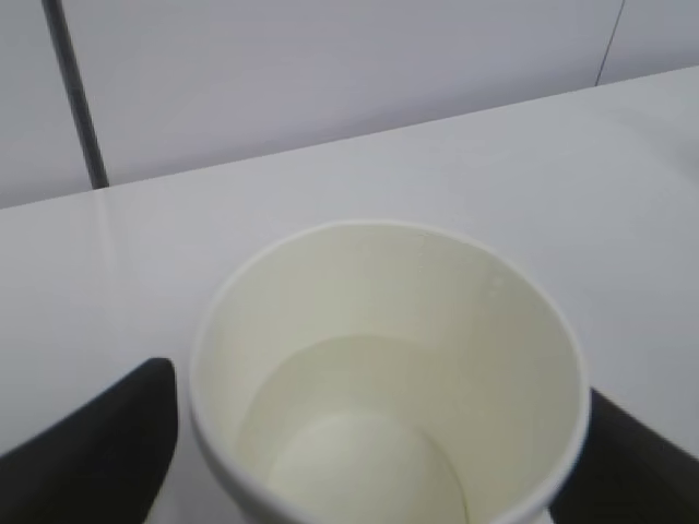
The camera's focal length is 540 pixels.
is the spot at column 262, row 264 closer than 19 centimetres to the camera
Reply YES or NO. YES.
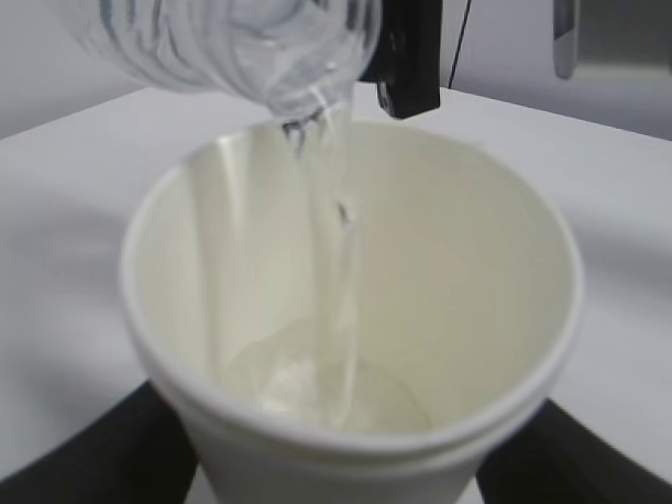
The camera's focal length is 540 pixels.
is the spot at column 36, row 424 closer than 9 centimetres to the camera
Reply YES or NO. NO.
